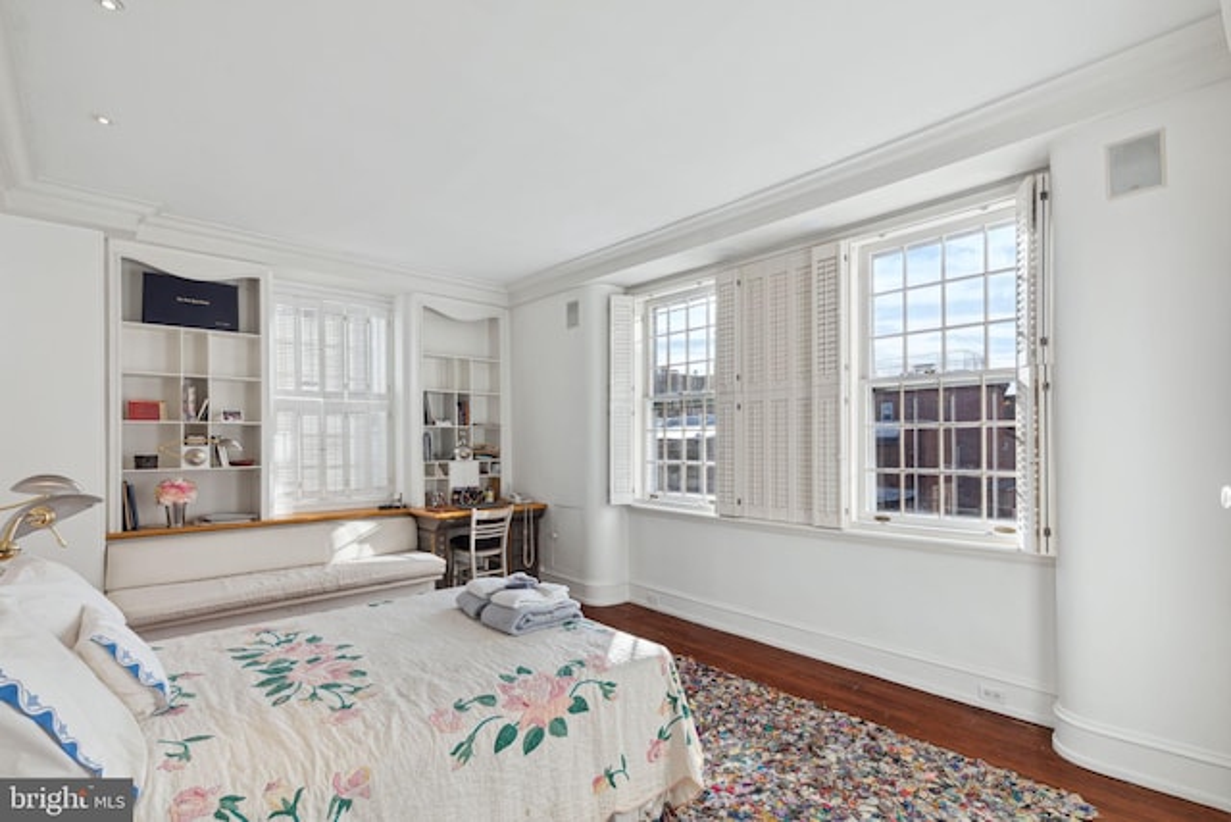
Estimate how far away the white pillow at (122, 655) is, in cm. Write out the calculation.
Endpoints: (79, 616), (168, 707)
Real size ~ 36.1 cm
Size in the image = sqrt((168 - 79)**2 + (707 - 616)**2) = 127 px
Focal length ~ 660 px
Distance = focal length * real size / size in the image = 660 * 36.1 / 127 = 187.6 cm
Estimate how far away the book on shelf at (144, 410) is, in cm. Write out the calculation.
Endpoints: (123, 410), (165, 410)
Real size ~ 27.9 cm
Size in the image = 165 - 123 = 42 px
Distance = focal length * real size / size in the image = 660 * 27.9 / 42 = 438.4 cm
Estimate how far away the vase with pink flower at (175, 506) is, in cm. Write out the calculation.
Endpoints: (175, 478), (175, 528)
Real size ~ 32.7 cm
Size in the image = 528 - 478 = 50 px
Distance = focal length * real size / size in the image = 660 * 32.7 / 50 = 431.6 cm
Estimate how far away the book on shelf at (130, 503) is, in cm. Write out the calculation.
Endpoints: (130, 481), (131, 531)
Real size ~ 32.1 cm
Size in the image = sqrt((131 - 130)**2 + (531 - 481)**2) = 50 px
Distance = focal length * real size / size in the image = 660 * 32.1 / 50 = 423.7 cm
